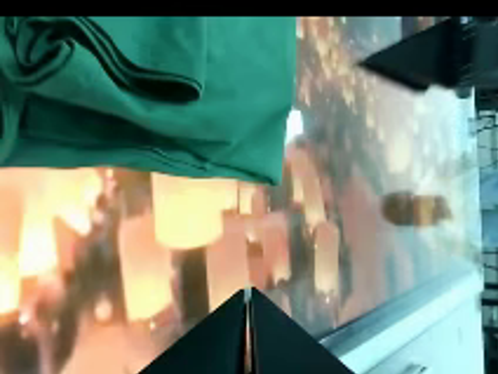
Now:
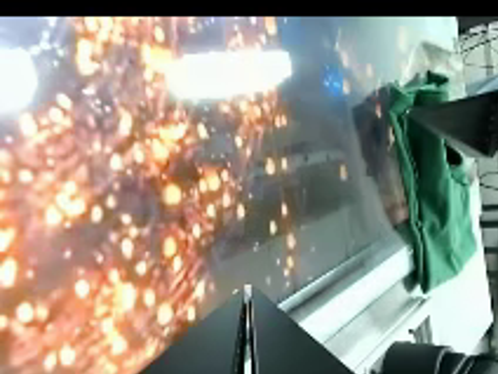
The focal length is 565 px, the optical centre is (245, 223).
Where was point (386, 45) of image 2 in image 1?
[412, 124]
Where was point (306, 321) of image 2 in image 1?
hidden
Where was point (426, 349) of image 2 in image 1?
out of view
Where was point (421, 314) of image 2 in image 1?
out of view
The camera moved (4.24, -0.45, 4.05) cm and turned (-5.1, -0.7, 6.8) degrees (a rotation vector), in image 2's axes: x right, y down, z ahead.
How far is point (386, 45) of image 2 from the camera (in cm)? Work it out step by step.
Same point in image 1: (412, 124)
Lens distortion: small
With the camera's turn undone = (412, 124) rotated by (5.1, 0.7, -6.8) degrees = (407, 51)
Parallax in x = 407 - 386 = 21 px
Pixels from centre = 407 - 245 = 162 px
Depth = (focal length * move right - pixels from centre * move ahead) / parallax = (565 * 4.24 - 162 * 4.05) / 21 = (2395.6 - 656.1) / 21 = 1739.5 / 21 = 82.8 cm
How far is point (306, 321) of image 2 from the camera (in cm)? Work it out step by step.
Same point in image 1: hidden, so can't triangulate
Estimated depth ~ 62.4 cm
